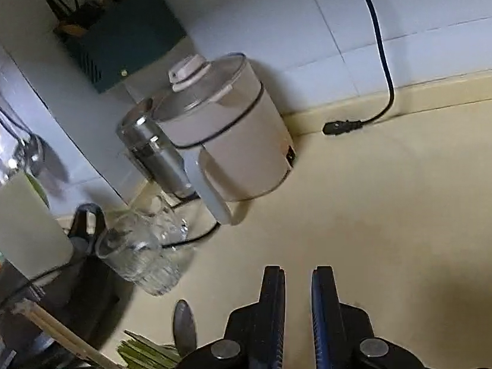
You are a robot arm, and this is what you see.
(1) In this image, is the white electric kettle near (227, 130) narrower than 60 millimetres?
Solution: no
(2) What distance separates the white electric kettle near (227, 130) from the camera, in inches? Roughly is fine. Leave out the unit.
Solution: 19
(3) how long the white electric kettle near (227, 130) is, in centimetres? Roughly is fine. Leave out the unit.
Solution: 23
